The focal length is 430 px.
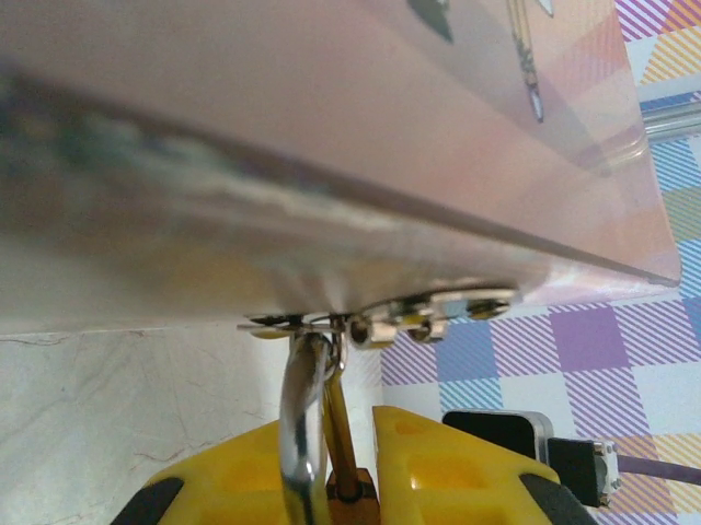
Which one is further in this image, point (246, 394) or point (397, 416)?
point (246, 394)

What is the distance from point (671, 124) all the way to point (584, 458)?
741mm

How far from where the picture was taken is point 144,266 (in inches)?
1.71

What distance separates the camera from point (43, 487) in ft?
0.400

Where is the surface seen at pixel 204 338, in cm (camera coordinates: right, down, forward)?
(-6.8, 3.6, 20.9)

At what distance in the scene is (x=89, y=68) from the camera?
0.031 metres

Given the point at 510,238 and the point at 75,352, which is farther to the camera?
the point at 75,352

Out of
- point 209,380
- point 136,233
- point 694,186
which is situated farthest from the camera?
point 694,186

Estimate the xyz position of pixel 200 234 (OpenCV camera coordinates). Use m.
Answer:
(-0.013, -0.003, 0.040)

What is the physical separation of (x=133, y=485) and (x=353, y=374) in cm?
32.4

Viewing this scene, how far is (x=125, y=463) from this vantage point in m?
0.152

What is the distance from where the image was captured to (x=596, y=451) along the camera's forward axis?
16.2cm

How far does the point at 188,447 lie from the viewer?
18.6cm

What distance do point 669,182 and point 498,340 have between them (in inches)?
14.68

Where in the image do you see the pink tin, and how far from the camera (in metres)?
(330,143), 0.043 metres

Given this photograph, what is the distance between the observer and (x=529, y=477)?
0.201 ft

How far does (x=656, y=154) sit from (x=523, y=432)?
72.5 cm

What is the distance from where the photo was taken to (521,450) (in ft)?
0.557
